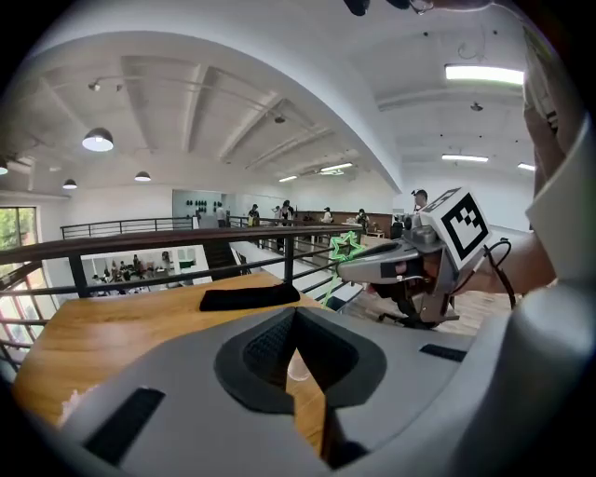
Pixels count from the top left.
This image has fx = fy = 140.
the surface at (x=228, y=217) depth value: 5.50 m
the surface at (x=237, y=115) distance from viewpoint: 2.77 m
range to the surface at (x=282, y=162): 5.21 m
the surface at (x=173, y=256) distance to camera: 4.48 m
how much farther the surface at (x=250, y=115) is than the surface at (x=369, y=265): 2.62 m
measured distance the surface at (x=296, y=152) to the surface at (x=282, y=162): 0.99 m
depth reading for the surface at (x=296, y=152): 4.41 m
